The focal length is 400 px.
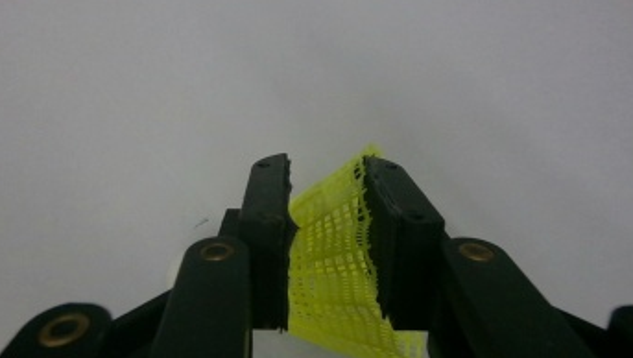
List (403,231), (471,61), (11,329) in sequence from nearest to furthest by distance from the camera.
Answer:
(403,231), (11,329), (471,61)

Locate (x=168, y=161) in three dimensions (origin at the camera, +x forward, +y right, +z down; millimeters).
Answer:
(160, -60, -7)

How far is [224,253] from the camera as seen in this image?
0.07 metres

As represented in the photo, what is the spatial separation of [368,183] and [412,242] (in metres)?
0.02

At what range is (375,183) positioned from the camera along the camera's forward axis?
91mm

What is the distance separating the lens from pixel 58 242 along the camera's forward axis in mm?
151

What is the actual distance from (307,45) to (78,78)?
0.334 ft

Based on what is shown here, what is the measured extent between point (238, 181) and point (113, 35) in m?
0.09

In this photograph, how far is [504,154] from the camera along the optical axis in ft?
0.54

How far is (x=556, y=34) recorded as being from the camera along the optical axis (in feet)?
0.59

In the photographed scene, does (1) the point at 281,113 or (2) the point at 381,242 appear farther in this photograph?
(1) the point at 281,113

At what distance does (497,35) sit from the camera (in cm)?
17.9

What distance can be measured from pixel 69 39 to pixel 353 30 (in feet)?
0.42

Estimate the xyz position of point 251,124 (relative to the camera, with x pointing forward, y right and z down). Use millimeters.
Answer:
(165, -27, -23)

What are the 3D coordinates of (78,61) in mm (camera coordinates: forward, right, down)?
(170, -106, -52)

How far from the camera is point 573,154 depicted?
16.6cm

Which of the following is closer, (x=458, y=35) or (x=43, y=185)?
(x=43, y=185)

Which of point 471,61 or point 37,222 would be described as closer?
point 37,222

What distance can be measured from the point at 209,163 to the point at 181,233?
1.17 inches

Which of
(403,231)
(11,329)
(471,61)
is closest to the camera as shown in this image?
(403,231)

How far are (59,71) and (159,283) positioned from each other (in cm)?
10.5

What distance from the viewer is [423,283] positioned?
79 millimetres

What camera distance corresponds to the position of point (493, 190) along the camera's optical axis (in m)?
0.16
